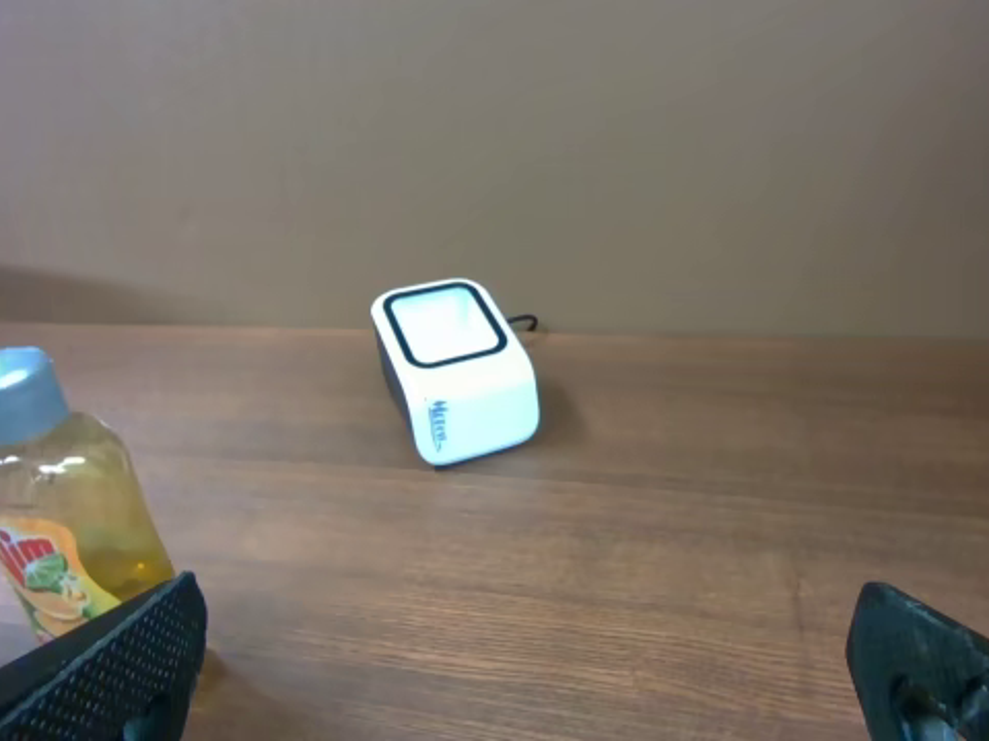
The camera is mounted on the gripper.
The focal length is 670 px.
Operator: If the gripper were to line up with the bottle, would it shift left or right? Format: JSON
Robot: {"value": "left"}
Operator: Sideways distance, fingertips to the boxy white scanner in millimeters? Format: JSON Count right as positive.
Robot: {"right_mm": -47}
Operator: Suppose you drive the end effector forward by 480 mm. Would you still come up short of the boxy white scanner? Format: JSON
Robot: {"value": false}
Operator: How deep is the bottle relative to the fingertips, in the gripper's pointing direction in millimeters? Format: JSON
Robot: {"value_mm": 130}
